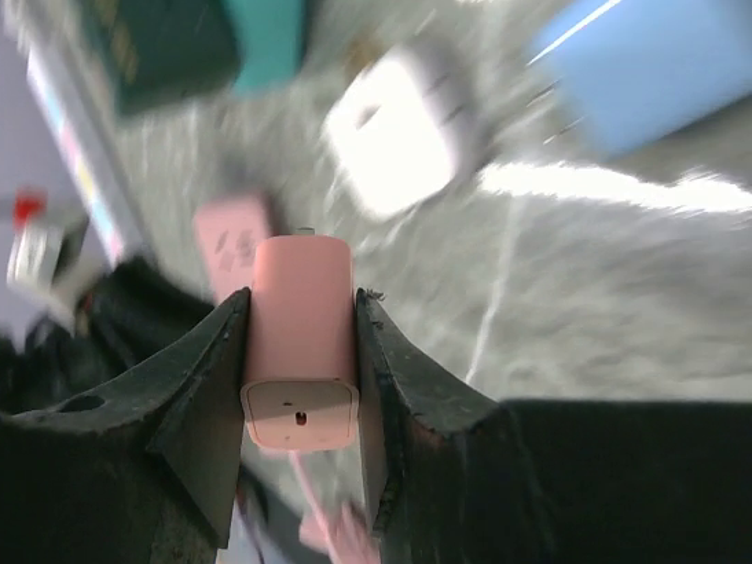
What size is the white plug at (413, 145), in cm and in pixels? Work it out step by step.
Physical span: about 5.6 cm
Endpoints: (373, 64), (438, 193)
Apparent span = sqrt((438 - 373)^2 + (193 - 64)^2) = 144 px
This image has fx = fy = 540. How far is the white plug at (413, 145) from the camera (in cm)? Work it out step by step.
Depth = focal length * physical span / apparent span = 540 * 5.6 / 144 = 21.0 cm
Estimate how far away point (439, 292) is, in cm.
25.7
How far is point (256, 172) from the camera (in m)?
0.353
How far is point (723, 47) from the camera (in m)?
0.112
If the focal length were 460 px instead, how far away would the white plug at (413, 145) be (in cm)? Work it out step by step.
Depth = focal length * physical span / apparent span = 460 * 5.6 / 144 = 17.9 cm
